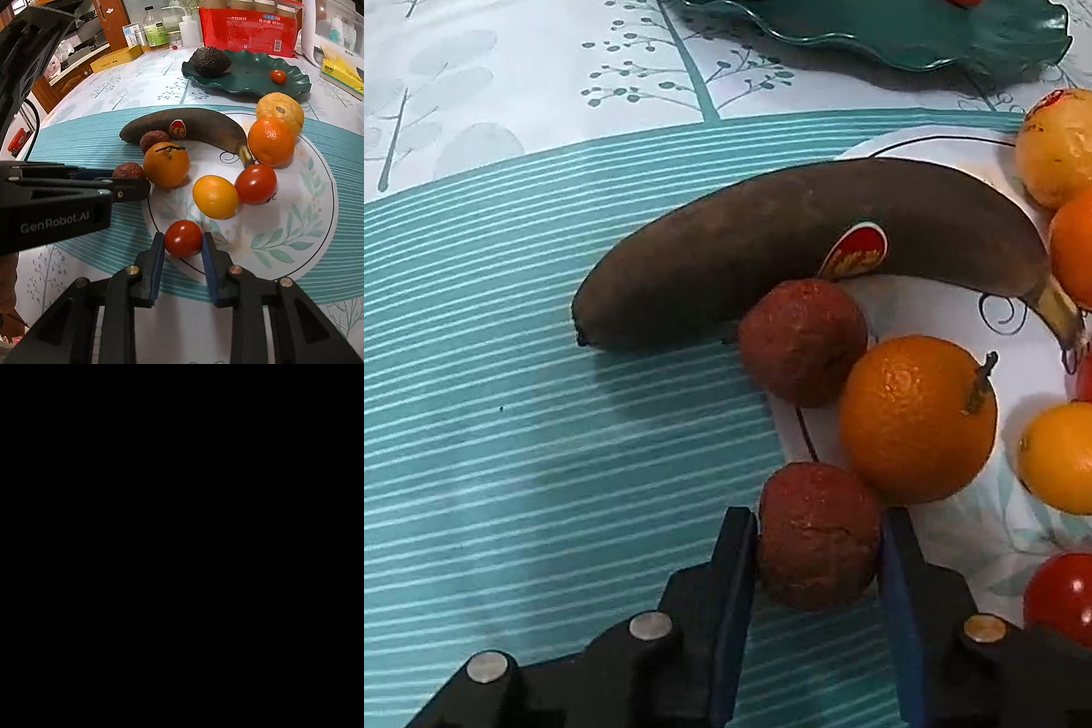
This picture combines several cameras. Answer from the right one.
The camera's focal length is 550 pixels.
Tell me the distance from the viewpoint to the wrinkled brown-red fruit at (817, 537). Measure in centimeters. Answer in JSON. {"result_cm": 9.9}
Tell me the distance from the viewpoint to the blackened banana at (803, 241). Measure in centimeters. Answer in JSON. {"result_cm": 13.2}
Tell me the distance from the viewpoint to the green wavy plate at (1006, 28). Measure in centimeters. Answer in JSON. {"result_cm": 22.5}
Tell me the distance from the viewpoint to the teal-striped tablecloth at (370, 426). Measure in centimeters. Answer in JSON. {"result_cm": 13.3}
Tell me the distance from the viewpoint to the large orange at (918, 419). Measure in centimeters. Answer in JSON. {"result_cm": 10.7}
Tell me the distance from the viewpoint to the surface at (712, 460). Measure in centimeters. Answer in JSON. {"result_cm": 13.6}
